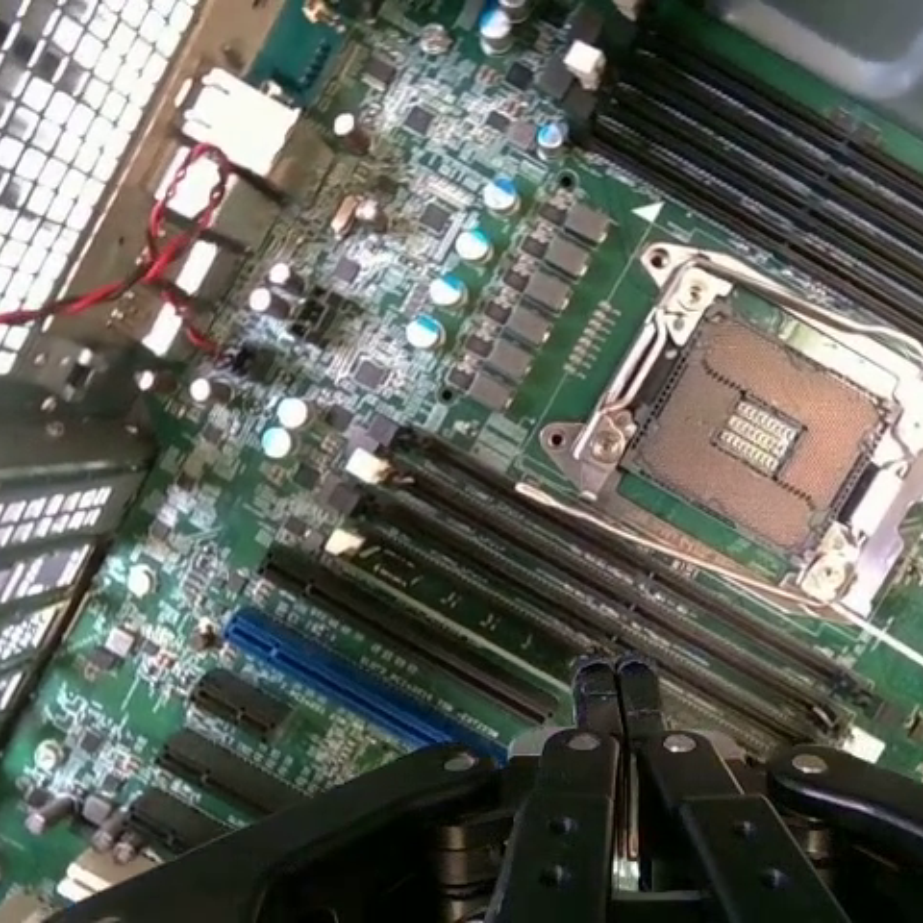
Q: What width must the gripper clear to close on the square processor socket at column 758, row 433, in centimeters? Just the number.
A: 5.7
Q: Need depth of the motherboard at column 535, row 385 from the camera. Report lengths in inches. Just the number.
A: 8.2
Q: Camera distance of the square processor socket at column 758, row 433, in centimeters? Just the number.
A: 20.6
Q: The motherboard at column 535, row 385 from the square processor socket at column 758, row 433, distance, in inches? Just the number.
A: 2.4
